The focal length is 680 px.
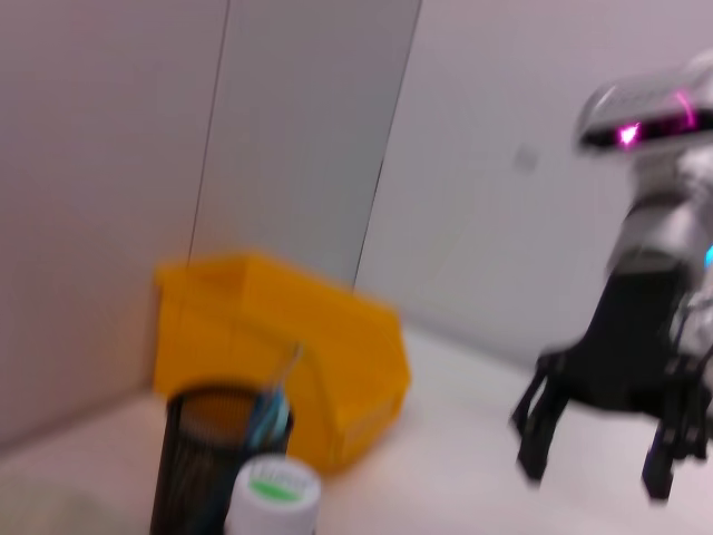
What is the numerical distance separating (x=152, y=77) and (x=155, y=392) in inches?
11.57

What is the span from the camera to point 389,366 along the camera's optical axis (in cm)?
65.6

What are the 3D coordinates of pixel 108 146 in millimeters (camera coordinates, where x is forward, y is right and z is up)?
(534, -188, 97)

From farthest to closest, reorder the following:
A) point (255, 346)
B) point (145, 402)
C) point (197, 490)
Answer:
point (145, 402)
point (255, 346)
point (197, 490)

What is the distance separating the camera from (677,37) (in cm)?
83.1

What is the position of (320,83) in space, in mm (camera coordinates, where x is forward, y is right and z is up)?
(789, -33, 217)

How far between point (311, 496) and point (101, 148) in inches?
14.57

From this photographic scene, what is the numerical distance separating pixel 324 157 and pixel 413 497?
42.7cm

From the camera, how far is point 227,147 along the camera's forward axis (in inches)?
26.25

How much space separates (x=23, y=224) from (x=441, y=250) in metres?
0.614

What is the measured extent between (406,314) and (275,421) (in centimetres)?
58.4

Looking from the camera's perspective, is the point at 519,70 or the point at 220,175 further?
the point at 519,70

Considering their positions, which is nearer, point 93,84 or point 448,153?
point 93,84

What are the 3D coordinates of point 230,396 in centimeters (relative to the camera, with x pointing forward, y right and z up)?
(48.7, -8.5, -9.0)

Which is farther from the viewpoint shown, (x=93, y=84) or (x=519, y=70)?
(x=519, y=70)

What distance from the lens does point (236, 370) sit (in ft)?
1.917

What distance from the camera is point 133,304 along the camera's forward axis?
606 millimetres

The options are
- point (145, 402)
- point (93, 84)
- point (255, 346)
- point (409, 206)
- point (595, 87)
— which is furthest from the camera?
point (409, 206)

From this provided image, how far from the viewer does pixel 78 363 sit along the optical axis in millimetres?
567

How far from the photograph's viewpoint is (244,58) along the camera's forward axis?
65.4 cm

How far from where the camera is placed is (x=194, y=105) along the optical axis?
608 mm

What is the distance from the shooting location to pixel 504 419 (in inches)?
32.68

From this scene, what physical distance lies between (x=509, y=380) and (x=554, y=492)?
29.0cm
